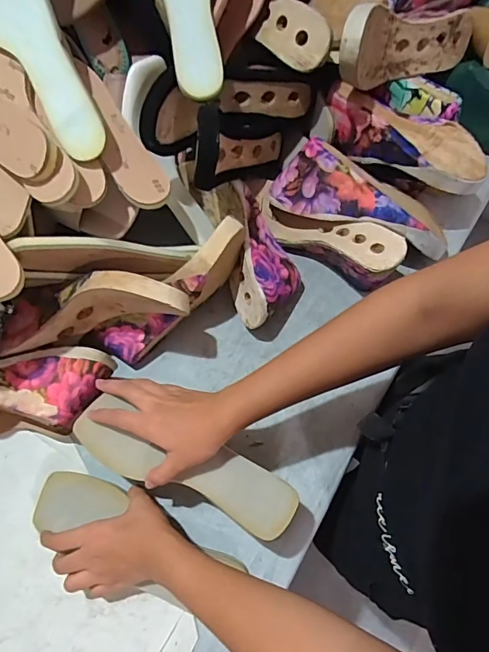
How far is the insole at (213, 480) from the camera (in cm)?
45.6
